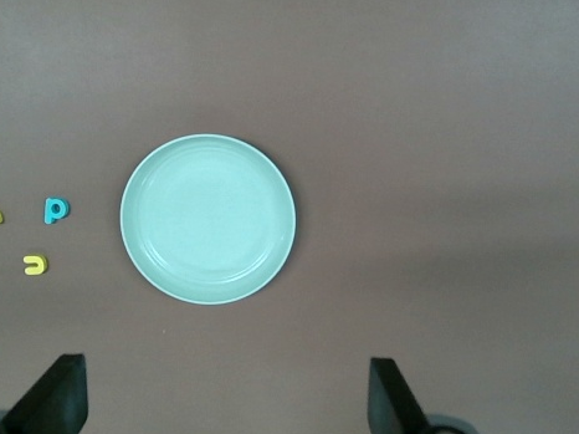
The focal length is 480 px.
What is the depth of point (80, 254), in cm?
58.2
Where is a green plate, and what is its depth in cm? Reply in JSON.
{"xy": [206, 219], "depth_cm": 56.5}
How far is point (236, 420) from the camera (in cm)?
61.9
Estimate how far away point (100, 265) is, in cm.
58.4
